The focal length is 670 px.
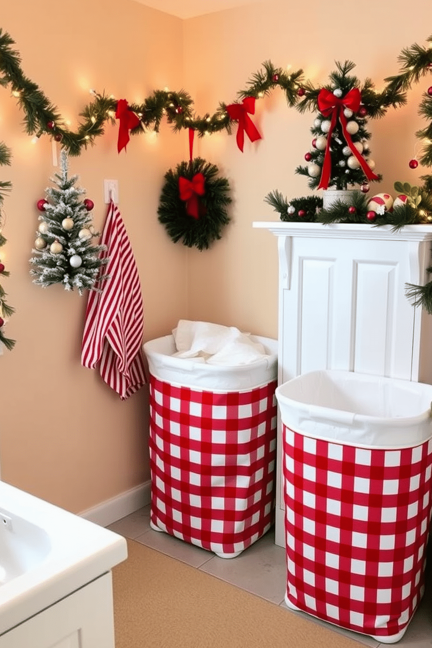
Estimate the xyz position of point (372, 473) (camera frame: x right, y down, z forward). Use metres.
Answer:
(0.50, 0.48, 2.14)

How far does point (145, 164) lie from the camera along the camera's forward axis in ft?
9.94

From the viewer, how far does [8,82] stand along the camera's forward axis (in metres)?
2.41

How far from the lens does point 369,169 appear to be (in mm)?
2449

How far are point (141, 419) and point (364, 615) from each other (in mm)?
1389

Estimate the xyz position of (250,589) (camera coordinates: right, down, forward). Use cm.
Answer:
(13, 101, 254)

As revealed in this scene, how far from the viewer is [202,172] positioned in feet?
10.2

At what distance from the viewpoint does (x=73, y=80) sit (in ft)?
8.74

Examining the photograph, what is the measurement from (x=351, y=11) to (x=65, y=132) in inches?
47.9

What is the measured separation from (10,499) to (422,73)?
6.78 feet

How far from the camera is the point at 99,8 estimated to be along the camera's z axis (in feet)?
8.97

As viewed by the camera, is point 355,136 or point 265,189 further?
point 265,189

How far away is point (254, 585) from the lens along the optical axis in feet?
8.42

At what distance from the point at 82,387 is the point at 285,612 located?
1220 millimetres

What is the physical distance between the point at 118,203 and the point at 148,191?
0.21 m

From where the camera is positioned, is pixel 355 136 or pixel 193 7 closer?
pixel 355 136

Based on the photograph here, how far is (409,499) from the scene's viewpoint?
2151 millimetres

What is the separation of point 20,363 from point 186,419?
69 cm

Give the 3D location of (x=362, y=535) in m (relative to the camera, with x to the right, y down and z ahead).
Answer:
(0.48, 0.70, 2.19)

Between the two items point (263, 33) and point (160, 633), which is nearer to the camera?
point (160, 633)

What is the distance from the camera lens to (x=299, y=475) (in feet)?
7.52
